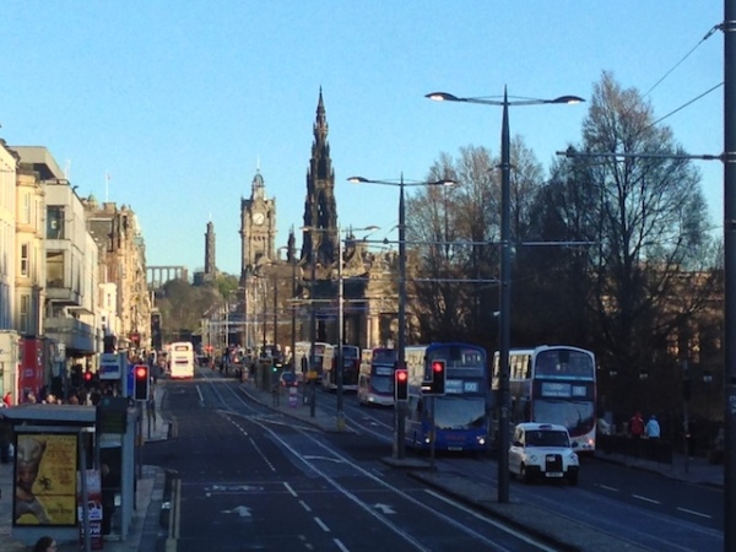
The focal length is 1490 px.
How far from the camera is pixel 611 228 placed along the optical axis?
60902 millimetres

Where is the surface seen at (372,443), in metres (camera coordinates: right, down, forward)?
(0.17, 6.77, 60.34)

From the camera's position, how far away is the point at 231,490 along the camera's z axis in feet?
125

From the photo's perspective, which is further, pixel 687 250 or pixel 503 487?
pixel 687 250

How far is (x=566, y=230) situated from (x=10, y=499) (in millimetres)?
34869

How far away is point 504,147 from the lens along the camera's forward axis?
31811 millimetres

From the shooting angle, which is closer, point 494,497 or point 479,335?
point 494,497

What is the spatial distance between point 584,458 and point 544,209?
16.2 metres

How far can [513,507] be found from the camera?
102 ft

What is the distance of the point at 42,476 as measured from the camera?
76.9 ft

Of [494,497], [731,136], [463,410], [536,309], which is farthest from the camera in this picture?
[536,309]

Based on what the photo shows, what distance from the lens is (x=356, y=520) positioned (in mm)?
29813

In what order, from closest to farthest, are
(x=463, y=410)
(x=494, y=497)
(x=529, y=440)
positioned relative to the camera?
(x=494, y=497)
(x=529, y=440)
(x=463, y=410)

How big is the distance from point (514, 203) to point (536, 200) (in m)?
6.14

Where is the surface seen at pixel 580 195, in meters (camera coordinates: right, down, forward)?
(8.84, -3.34, 61.93)

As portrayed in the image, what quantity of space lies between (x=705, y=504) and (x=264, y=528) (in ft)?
38.9

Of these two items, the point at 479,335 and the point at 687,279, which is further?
the point at 479,335

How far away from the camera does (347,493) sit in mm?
37031

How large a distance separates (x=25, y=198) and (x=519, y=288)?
78.3ft

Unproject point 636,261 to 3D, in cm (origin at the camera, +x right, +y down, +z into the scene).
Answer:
(1088, -57, 6056)

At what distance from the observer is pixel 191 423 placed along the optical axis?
2948 inches

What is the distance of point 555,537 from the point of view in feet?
79.9

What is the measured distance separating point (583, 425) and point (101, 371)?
57.7ft
